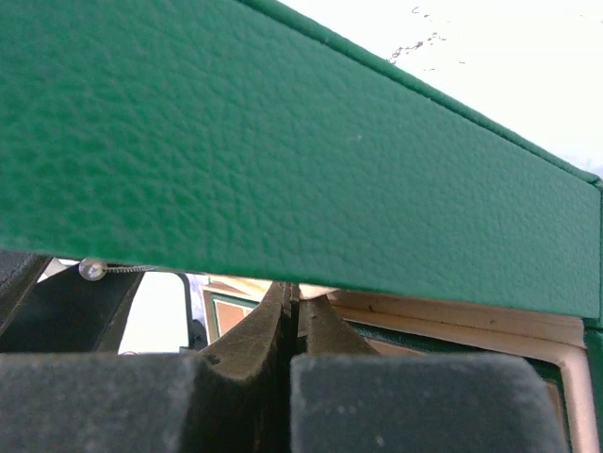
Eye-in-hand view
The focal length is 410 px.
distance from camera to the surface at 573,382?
It's 8.3 cm away.

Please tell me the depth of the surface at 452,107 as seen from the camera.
7.5 cm from the camera.

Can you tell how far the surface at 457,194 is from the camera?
7.3 cm from the camera.

